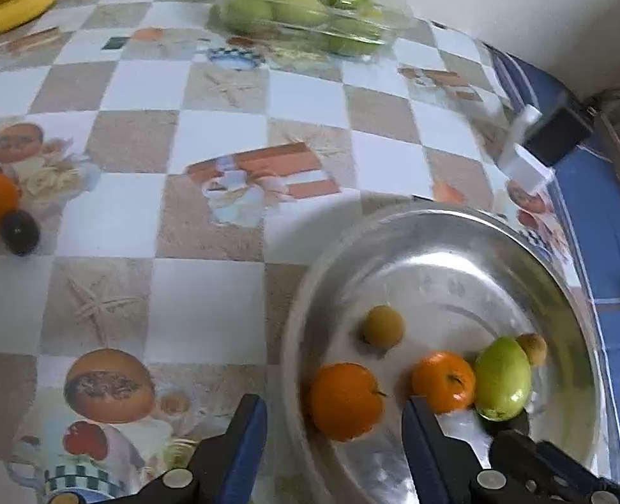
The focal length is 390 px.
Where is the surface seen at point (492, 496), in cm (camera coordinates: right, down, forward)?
(3.7, 4.9, 6.3)

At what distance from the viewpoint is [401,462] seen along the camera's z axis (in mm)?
197

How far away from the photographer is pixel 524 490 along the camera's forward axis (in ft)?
0.205

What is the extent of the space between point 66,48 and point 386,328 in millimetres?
368

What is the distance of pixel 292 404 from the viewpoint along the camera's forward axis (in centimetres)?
17.0

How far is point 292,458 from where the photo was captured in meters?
0.186

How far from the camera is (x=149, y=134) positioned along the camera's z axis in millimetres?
256

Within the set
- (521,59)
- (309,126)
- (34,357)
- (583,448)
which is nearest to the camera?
(34,357)

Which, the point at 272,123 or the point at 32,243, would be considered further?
the point at 272,123

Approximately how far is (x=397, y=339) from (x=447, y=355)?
0.101 ft

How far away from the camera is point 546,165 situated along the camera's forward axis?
318 mm

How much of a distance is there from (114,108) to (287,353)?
22.7 cm

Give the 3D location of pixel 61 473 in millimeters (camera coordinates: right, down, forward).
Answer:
(-132, 109, 149)

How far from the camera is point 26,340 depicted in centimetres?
17.6

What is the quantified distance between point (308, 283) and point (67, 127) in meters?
0.218

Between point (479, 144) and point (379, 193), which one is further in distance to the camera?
point (479, 144)

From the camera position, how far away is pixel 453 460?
78mm

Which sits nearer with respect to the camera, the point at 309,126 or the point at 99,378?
the point at 99,378

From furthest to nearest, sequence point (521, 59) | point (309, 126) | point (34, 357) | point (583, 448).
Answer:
1. point (521, 59)
2. point (309, 126)
3. point (583, 448)
4. point (34, 357)

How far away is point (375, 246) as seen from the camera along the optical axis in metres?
0.235

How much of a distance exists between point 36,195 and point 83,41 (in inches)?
7.12

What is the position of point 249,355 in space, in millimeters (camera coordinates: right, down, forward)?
(-33, 56, 207)

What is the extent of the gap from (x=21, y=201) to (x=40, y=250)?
1.75 inches
